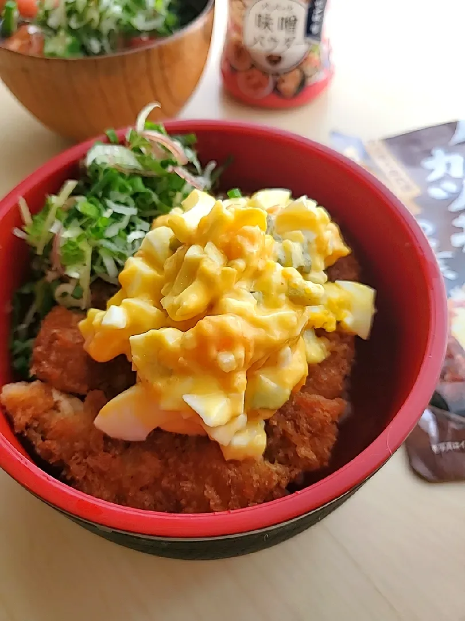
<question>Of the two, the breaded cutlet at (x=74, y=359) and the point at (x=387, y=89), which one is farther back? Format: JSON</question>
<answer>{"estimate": "point at (x=387, y=89)"}</answer>
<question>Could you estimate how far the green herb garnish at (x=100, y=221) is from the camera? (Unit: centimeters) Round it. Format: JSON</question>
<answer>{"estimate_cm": 27}</answer>
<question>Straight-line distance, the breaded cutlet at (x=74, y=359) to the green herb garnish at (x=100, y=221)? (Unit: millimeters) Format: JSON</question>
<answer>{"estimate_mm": 45}</answer>
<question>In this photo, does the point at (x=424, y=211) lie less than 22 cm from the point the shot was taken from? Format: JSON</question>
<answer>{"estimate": false}</answer>
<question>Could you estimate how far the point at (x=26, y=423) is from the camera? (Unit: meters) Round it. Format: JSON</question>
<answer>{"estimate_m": 0.24}</answer>
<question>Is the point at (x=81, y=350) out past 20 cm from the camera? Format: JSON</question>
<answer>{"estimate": true}</answer>
